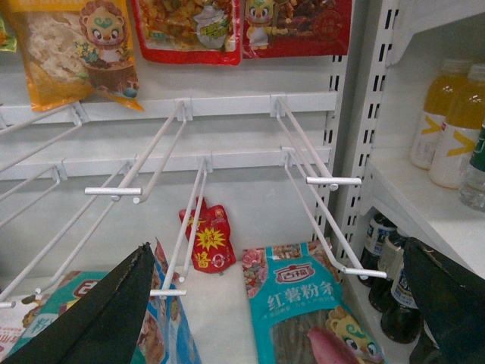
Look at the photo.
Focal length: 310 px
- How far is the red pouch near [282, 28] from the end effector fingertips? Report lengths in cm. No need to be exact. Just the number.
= 41
